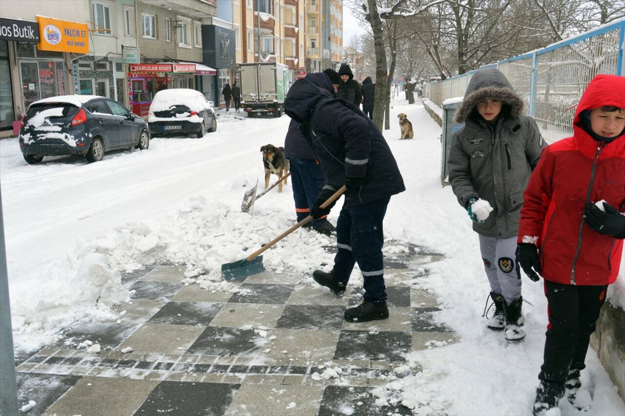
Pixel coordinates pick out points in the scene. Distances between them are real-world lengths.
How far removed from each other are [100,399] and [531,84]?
5.77m

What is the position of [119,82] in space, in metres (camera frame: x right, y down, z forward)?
(-9.14, -5.93, 28.09)

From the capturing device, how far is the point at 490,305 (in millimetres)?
4160

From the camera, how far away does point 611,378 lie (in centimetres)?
317

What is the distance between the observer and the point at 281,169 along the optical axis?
9.05 meters

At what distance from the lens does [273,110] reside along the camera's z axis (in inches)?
1265

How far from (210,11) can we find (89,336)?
35165 mm

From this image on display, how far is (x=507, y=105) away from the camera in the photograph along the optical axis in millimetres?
3680

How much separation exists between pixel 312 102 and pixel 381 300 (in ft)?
5.08

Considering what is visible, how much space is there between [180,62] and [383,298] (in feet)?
106

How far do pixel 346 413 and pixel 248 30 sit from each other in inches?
1904

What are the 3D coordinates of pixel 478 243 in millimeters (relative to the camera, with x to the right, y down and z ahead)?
(1696, 360, 6059)

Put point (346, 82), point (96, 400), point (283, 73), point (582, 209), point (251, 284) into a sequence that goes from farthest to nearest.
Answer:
point (283, 73) → point (346, 82) → point (251, 284) → point (96, 400) → point (582, 209)

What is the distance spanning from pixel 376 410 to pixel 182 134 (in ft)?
61.7

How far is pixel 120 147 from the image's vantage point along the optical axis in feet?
50.1

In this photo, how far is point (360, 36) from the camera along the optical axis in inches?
1989

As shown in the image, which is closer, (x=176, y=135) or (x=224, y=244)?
(x=224, y=244)

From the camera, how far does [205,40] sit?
1511 inches

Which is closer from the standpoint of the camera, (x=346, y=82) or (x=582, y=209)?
(x=582, y=209)

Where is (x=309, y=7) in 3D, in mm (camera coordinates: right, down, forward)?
(-422, -26616, 78750)

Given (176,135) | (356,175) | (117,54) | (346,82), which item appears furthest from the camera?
(117,54)

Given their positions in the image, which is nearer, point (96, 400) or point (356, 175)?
point (96, 400)

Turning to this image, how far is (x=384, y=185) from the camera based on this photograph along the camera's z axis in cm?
425
